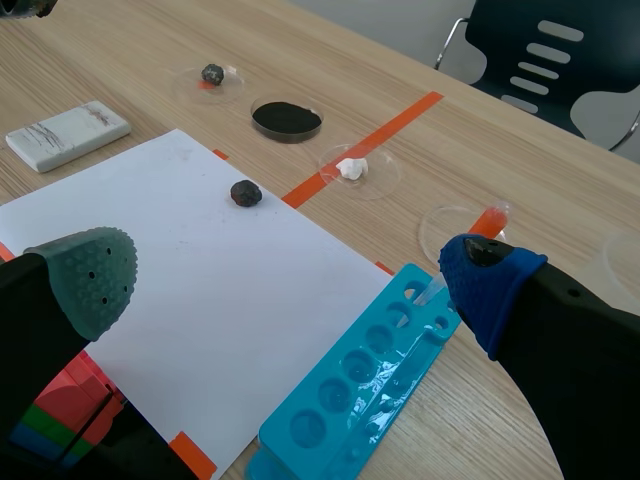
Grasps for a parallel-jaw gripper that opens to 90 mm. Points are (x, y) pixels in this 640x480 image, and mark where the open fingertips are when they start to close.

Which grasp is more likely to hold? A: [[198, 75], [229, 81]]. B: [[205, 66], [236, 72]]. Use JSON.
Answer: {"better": "A", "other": "misses"}

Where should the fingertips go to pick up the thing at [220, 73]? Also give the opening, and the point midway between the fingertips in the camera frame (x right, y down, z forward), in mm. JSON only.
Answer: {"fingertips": [[195, 77], [230, 83]], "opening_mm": 47, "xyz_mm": [-149, -206, 509]}

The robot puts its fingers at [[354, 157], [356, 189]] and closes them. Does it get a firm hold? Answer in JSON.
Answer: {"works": true}

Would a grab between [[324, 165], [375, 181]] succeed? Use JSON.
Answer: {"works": true}

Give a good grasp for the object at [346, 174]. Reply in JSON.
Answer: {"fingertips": [[337, 160], [366, 181]]}

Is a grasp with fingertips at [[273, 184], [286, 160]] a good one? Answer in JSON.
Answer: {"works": false, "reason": "misses"}

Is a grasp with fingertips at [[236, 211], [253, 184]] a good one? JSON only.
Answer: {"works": true}

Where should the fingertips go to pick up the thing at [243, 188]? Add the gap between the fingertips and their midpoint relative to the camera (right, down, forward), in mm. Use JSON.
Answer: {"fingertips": [[246, 174], [247, 222]], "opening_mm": 66, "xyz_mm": [-78, -40, 384]}

